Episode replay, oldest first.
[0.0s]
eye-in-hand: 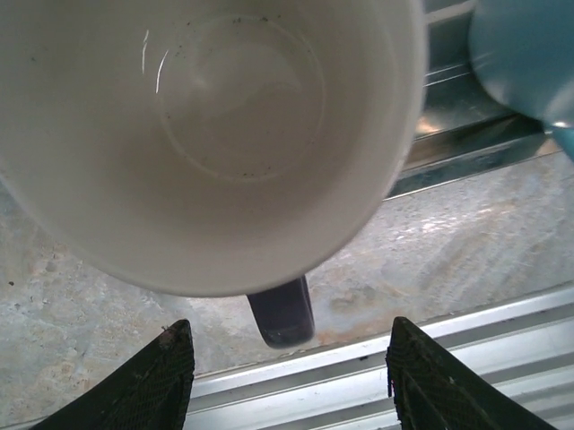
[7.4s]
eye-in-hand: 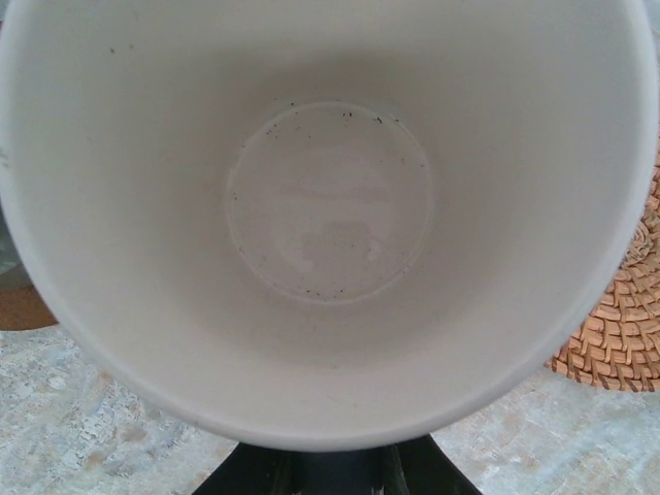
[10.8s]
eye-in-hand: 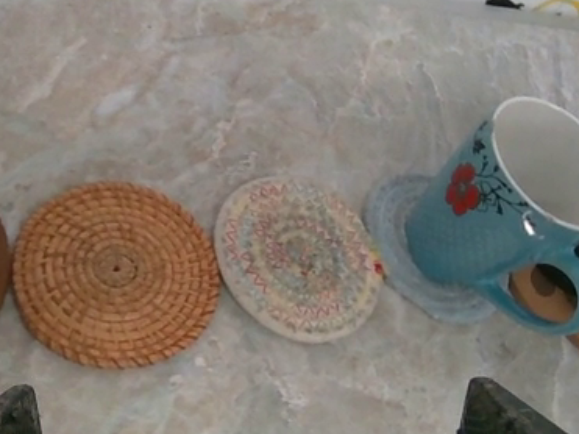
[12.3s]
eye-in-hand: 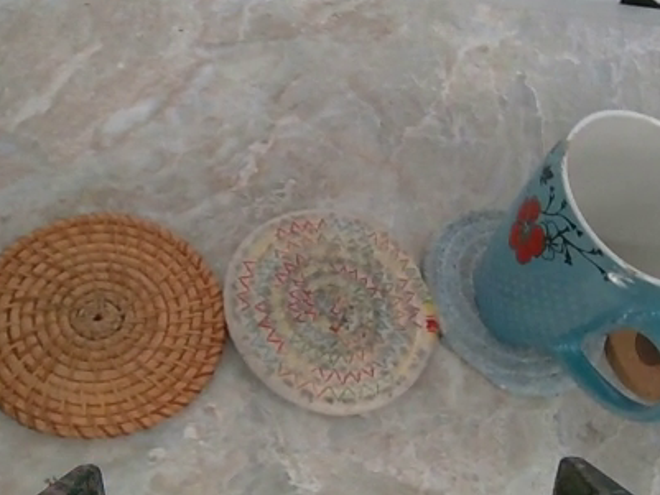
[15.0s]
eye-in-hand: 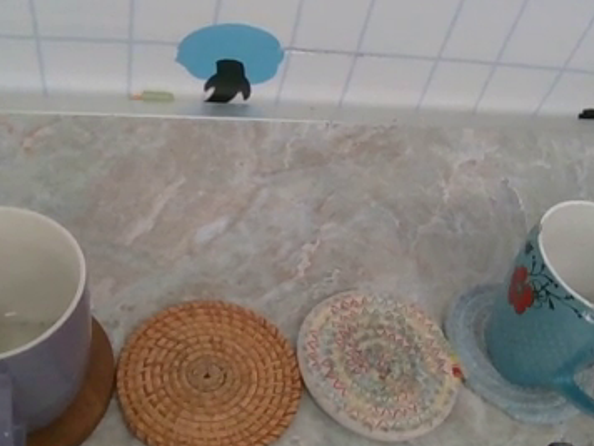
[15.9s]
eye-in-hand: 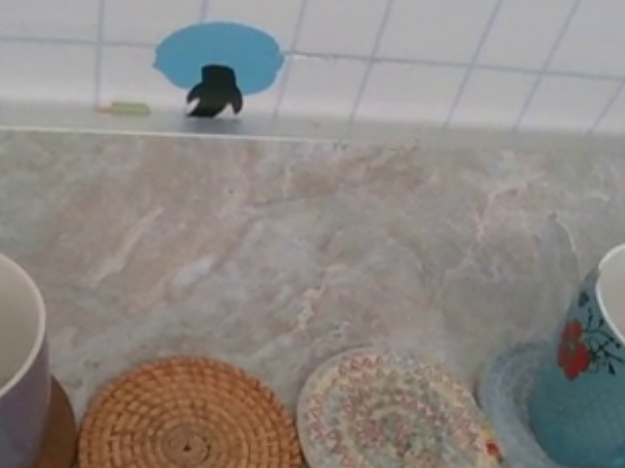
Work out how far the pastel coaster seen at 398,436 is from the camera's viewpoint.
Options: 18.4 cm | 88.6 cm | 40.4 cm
40.4 cm
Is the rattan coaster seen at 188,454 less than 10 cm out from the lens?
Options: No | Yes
No
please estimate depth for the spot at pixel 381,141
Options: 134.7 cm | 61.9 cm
61.9 cm
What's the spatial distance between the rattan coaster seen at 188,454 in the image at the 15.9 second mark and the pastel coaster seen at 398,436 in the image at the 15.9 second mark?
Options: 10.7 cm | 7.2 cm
10.7 cm
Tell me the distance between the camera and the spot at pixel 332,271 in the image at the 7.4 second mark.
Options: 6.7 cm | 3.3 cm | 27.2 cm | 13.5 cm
13.5 cm
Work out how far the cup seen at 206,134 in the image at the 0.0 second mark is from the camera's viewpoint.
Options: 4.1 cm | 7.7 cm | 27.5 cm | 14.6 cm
14.6 cm
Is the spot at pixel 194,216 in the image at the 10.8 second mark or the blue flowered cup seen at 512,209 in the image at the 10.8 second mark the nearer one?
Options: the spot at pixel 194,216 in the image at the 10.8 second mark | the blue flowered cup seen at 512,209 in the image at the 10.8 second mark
the blue flowered cup seen at 512,209 in the image at the 10.8 second mark
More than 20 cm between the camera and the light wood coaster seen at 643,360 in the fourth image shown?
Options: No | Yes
Yes
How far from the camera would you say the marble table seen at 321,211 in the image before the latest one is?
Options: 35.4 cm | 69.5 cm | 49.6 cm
49.6 cm
